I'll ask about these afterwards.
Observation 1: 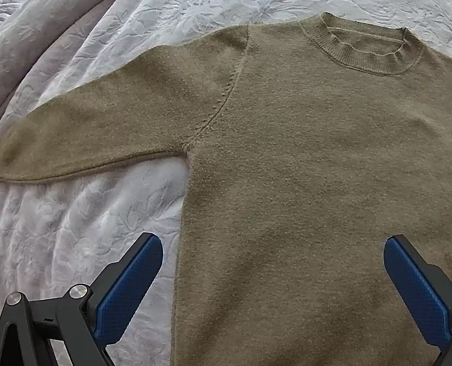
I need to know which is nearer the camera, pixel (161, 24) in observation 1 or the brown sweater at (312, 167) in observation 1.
the brown sweater at (312, 167) in observation 1

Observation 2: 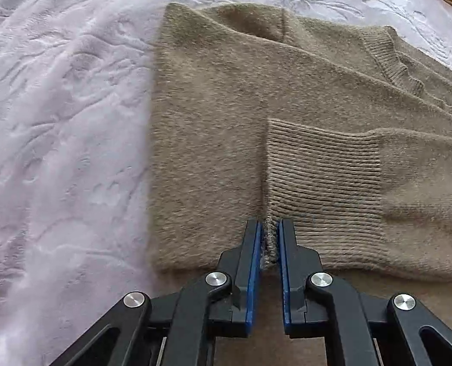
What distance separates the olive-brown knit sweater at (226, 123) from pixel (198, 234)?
around 0.059m

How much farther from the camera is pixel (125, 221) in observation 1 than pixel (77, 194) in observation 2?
0.160m

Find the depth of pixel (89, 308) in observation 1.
around 0.074m

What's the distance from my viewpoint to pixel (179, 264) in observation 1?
around 0.262m

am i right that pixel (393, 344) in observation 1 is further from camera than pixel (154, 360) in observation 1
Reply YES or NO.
NO

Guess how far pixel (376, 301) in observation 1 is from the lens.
around 0.211m

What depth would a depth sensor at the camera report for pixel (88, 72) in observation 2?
around 0.137m

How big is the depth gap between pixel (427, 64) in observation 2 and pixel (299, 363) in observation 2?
around 0.076m

